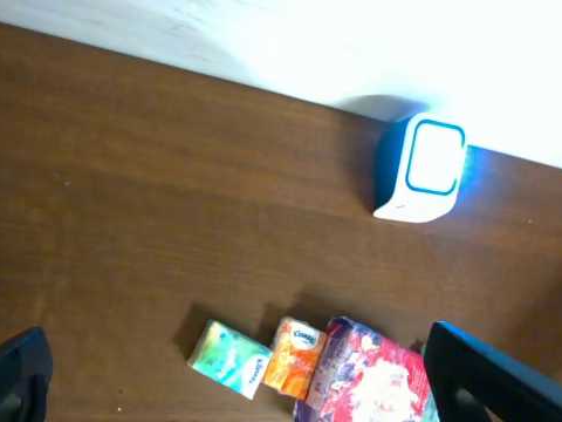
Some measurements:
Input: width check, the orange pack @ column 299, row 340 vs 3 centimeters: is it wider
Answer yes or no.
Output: yes
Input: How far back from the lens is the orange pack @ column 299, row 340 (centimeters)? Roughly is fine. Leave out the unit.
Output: 42
